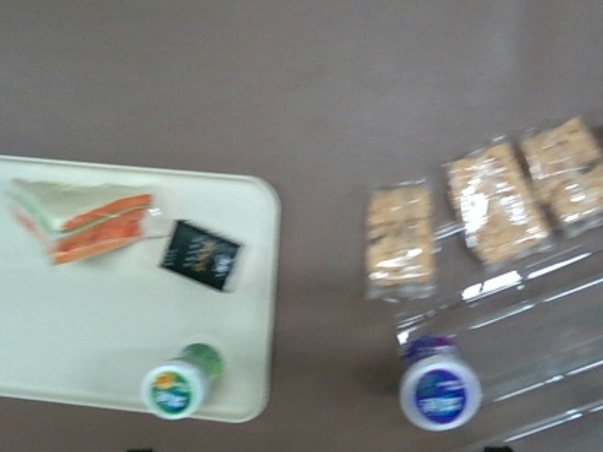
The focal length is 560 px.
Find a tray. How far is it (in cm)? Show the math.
Position in the image: (21, 326)
Edges: (86, 406), (107, 165)
Apparent size = sqrt((107 - 86)**2 + (406 - 165)**2) = 242 px
True size ~ 27.0 cm
Depth = focal length * true size / apparent size = 560 * 27.0 / 242 = 62.5 cm
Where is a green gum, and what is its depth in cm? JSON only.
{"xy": [177, 386], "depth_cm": 52.2}
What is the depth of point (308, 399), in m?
0.606
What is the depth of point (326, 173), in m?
0.572
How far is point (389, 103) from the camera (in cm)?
55.9
